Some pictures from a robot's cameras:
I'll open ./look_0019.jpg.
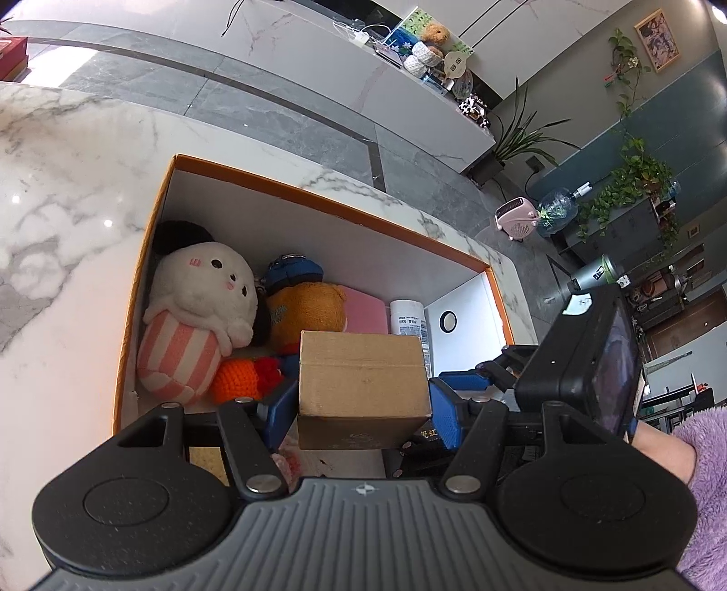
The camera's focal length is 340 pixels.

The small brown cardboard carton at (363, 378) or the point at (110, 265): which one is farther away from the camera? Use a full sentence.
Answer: In this photo, of the small brown cardboard carton at (363, 378) and the point at (110, 265), the more distant one is the point at (110, 265).
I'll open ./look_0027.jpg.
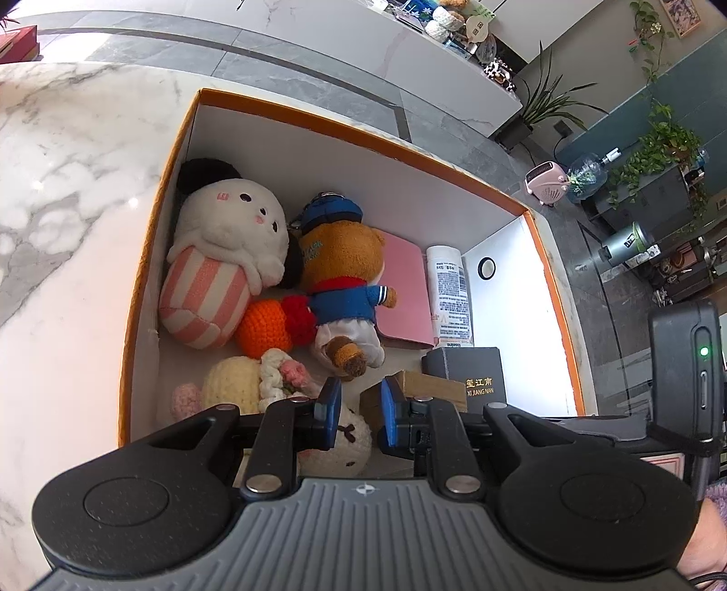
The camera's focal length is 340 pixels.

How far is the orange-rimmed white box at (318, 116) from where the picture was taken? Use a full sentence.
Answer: The orange-rimmed white box at (318, 116) lies at roughly 181 millimeters from the camera.
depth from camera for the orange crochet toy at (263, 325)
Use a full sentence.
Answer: The depth of the orange crochet toy at (263, 325) is 196 millimeters.
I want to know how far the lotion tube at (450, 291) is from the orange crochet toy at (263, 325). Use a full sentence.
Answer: As the crow flies, the lotion tube at (450, 291) to the orange crochet toy at (263, 325) is 189 millimeters.
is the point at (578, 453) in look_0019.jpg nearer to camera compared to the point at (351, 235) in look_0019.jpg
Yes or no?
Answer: Yes.
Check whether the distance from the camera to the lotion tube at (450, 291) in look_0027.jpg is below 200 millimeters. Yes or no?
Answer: No.
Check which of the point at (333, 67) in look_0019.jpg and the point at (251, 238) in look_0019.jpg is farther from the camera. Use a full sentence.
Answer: Comparing the point at (333, 67) in look_0019.jpg with the point at (251, 238) in look_0019.jpg, the object at greater depth is the point at (333, 67) in look_0019.jpg.
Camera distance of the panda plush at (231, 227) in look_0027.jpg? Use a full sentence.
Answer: The depth at the panda plush at (231, 227) in look_0027.jpg is 173 millimeters.
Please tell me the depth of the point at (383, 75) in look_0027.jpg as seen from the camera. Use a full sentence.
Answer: The point at (383, 75) in look_0027.jpg sits 1322 millimeters from the camera.
